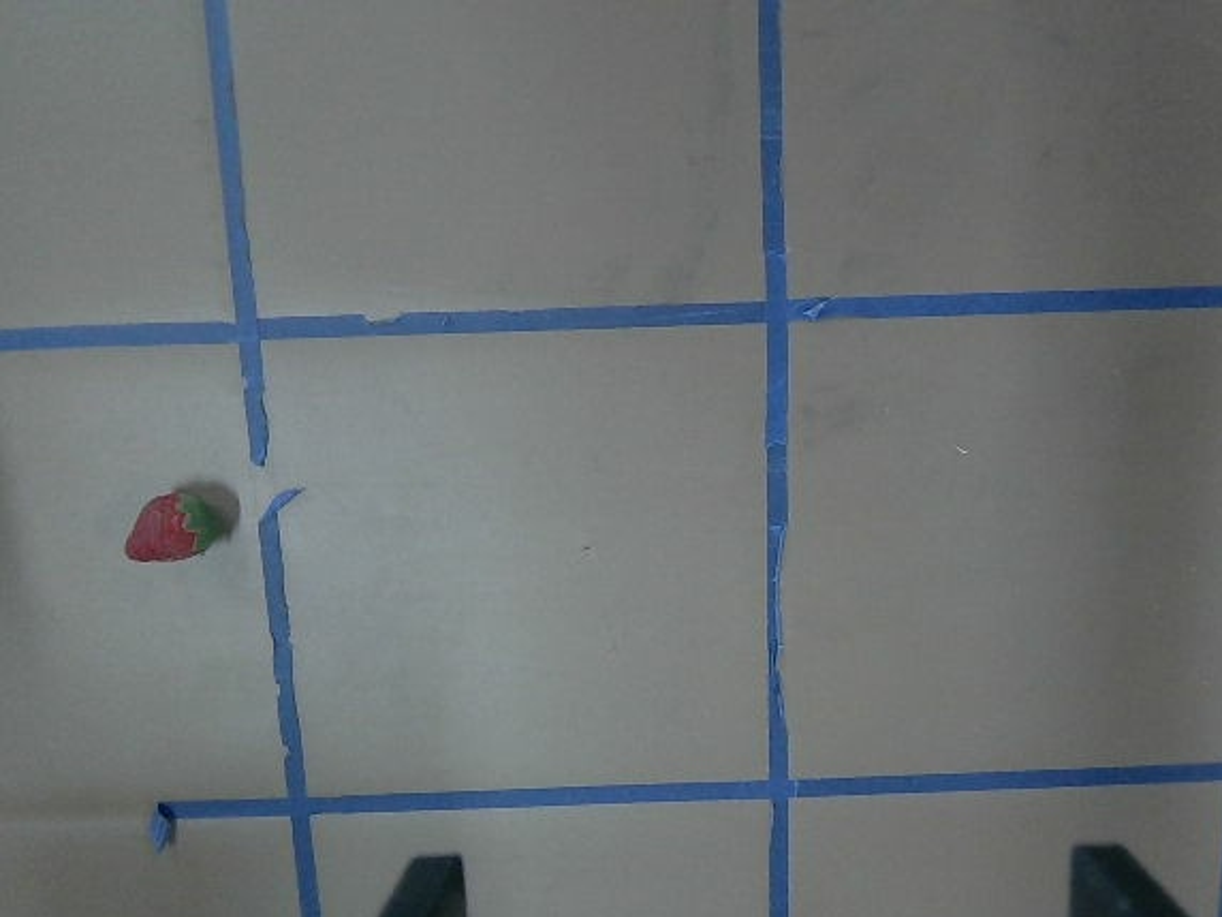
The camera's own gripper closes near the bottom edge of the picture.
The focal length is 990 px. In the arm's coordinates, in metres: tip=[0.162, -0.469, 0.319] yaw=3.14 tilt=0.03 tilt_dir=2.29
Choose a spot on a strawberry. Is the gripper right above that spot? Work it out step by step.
Strawberry: pixel (174, 529)
Where the gripper would land: (704, 549)
Gap right in the picture ≈ -0.239 m
Gap up in the picture ≈ 0.022 m
Picture right, in the arm's axes = (cos(yaw), sin(yaw)) = (cos(3.14), sin(3.14)) = (-1.000, 0.002)
Picture up, in the arm's axes = (-sin(yaw), cos(yaw)) = (-0.002, -1.000)
Move = gap right * picture right + gap up * picture up = -0.239 * (-1.000, 0.002) + 0.022 * (-0.002, -1.000) = (0.239, -0.022) m
Target = tip + move = (0.162, -0.469) + (0.239, -0.022) = (0.401, -0.491) m
Length of the move = sqrt(0.239^2 + (-0.022)^2) = 0.240 m
Lined up (within 0.02 m)? 0.240 >= 0.02, so no
